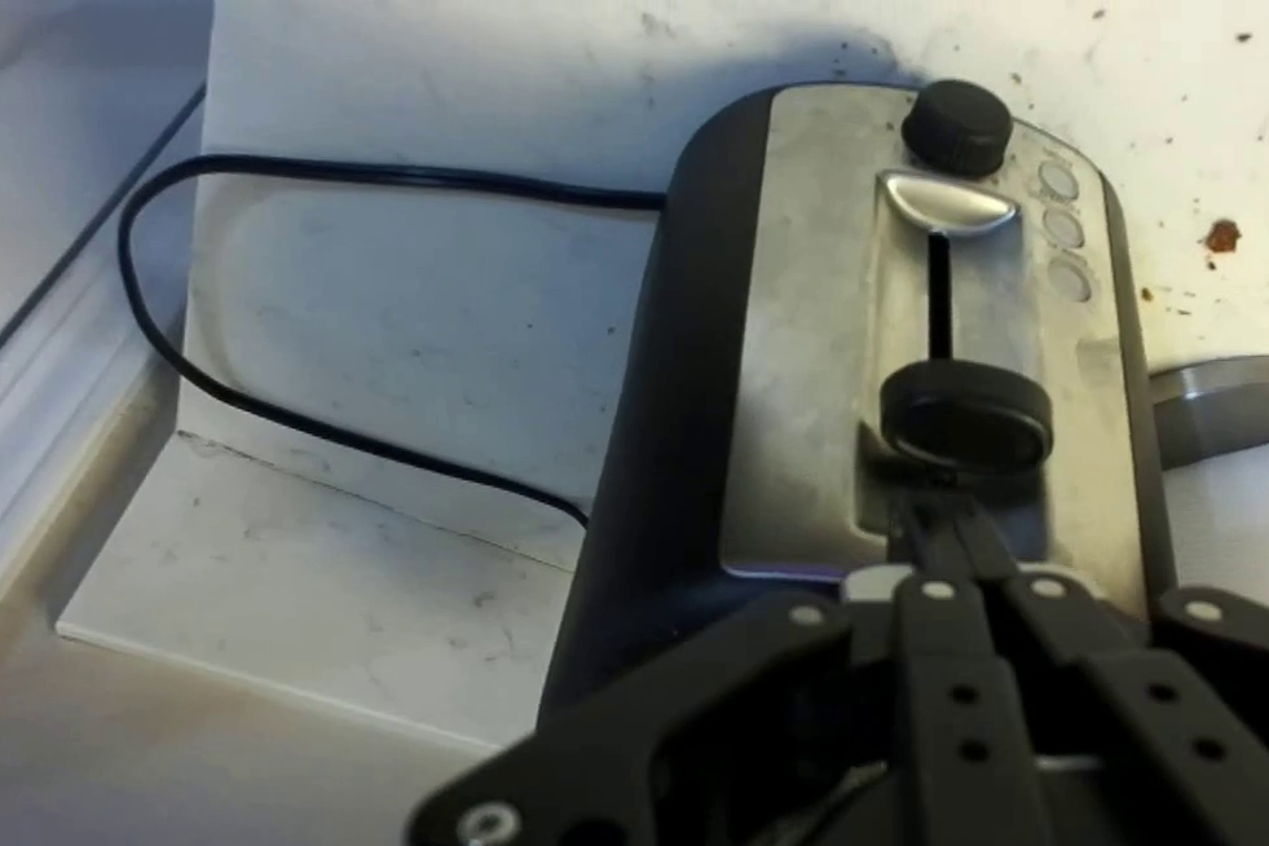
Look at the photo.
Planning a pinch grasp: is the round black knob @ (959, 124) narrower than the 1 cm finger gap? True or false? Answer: False
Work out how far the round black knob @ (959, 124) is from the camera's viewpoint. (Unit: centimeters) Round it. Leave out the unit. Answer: 24
